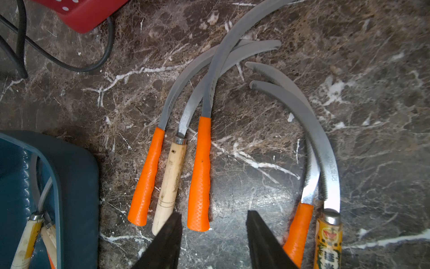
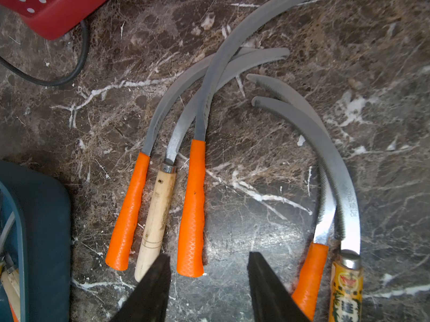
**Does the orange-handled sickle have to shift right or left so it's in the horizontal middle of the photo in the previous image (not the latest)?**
Right

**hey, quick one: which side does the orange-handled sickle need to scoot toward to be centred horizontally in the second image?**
Right

